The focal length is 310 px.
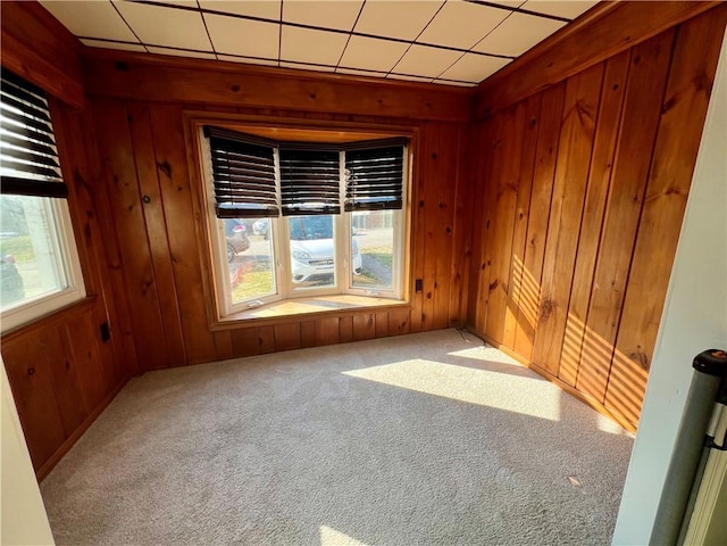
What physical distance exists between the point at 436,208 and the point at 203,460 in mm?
2390

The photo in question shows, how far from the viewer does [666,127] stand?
1.42 m

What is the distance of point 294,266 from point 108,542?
206cm

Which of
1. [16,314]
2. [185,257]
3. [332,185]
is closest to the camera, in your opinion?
[16,314]

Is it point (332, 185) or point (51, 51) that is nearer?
point (51, 51)

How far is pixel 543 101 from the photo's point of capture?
205 cm

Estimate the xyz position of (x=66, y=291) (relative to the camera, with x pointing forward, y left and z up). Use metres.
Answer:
(1.73, 1.66, -0.10)

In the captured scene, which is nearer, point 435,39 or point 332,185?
point 435,39

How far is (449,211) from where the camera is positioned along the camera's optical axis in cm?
278

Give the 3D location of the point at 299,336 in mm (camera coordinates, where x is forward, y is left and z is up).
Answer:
(2645, 546, -536)

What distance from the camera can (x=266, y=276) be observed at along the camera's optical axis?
2.80m

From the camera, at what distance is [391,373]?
2271 mm

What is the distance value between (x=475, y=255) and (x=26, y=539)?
9.43 ft

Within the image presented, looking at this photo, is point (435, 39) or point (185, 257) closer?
point (435, 39)

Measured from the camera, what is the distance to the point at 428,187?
2684 millimetres

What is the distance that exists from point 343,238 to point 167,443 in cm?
196

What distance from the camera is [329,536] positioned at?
1.17 meters

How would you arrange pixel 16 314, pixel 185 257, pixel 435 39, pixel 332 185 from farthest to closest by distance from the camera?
1. pixel 332 185
2. pixel 185 257
3. pixel 435 39
4. pixel 16 314

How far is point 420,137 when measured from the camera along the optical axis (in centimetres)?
258

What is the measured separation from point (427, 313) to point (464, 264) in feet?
1.88

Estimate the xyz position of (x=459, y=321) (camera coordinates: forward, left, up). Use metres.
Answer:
(3.07, -0.95, -0.48)

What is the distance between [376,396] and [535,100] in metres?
2.24

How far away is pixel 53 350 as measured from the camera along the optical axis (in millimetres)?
1559
